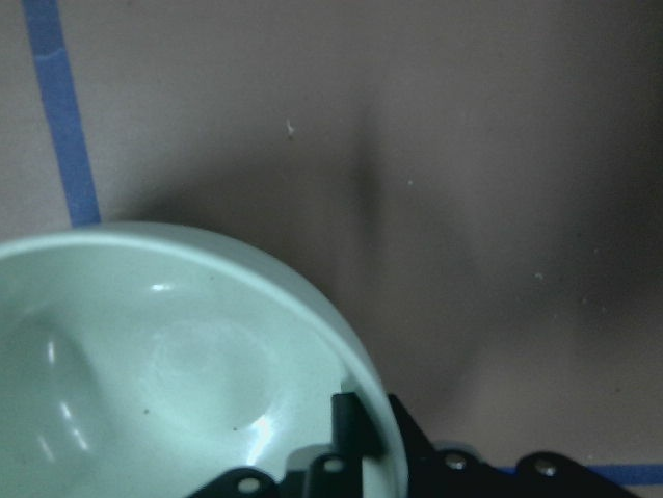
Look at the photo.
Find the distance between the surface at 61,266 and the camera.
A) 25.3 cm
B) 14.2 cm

B

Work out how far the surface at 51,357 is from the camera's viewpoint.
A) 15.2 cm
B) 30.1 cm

A

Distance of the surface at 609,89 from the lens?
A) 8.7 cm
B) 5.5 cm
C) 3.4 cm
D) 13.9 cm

D

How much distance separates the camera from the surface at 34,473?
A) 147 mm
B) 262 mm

A

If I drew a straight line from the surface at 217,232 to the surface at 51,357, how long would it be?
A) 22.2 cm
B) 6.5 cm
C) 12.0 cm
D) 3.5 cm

B

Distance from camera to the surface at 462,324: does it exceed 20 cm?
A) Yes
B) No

B

